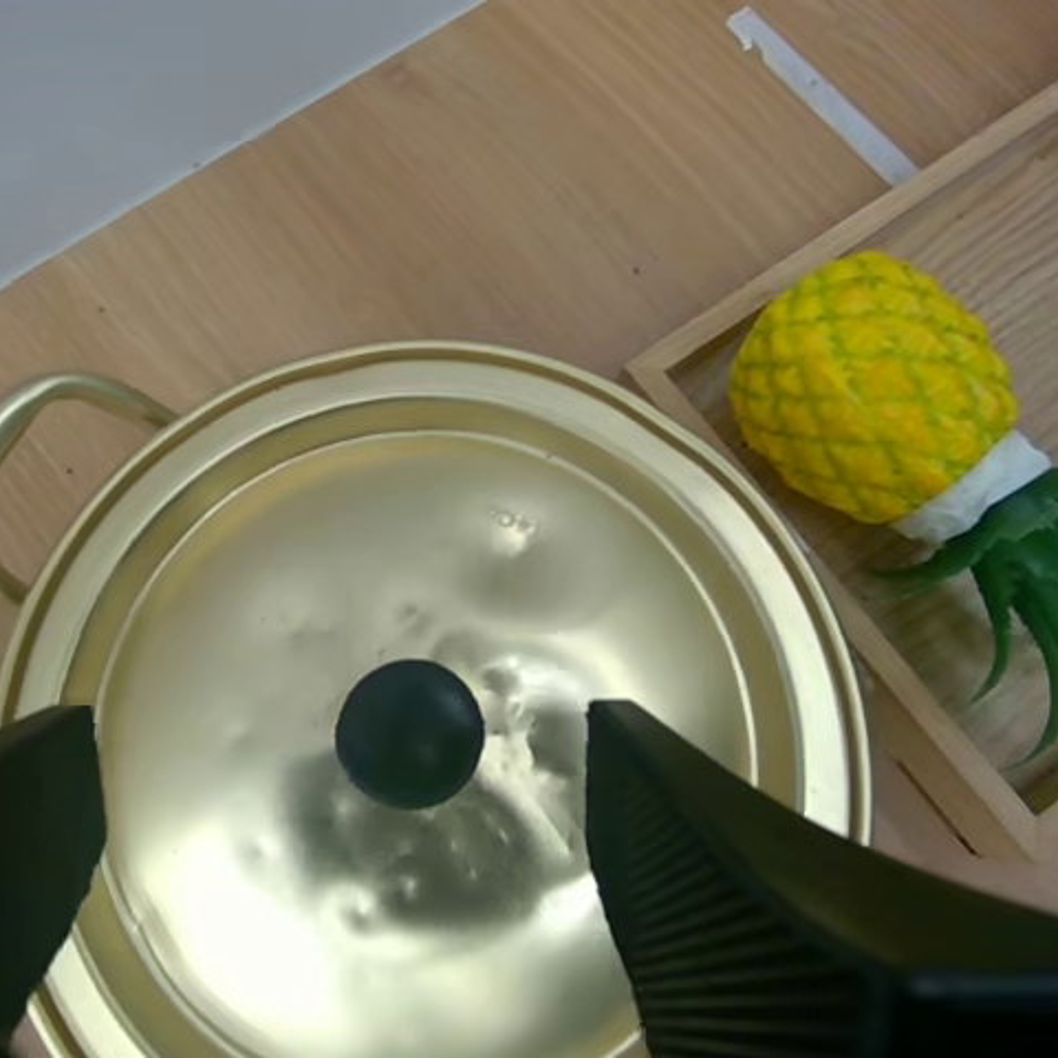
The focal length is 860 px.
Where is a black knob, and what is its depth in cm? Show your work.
Location: (408, 737)
Endpoints: (359, 683), (462, 786)
Apparent size = sqrt((462 - 359)**2 + (786 - 683)**2) = 146 px
Real size ~ 2.5 cm
Distance from the camera = focal length * real size / apparent size = 860 * 2.5 / 146 = 14.7 cm
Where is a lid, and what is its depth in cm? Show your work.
Location: (483, 512)
Endpoints: (1, 700), (858, 700)
Apparent size = 858 - 1 = 857 px
Real size ~ 16.9 cm
Distance from the camera = focal length * real size / apparent size = 860 * 16.9 / 857 = 17.0 cm
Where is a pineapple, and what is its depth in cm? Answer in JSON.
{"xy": [869, 384], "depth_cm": 19.5}
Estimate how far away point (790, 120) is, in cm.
29.1
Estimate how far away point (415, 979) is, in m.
0.16
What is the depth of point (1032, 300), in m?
0.26
